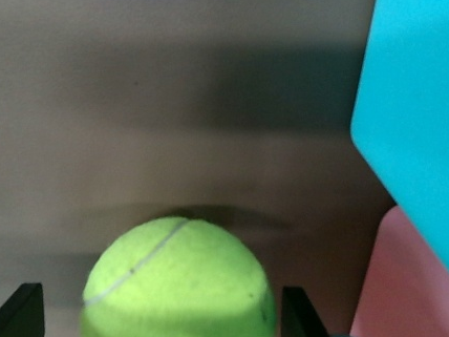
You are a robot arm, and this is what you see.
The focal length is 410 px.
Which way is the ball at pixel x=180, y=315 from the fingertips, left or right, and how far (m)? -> right: 0.007
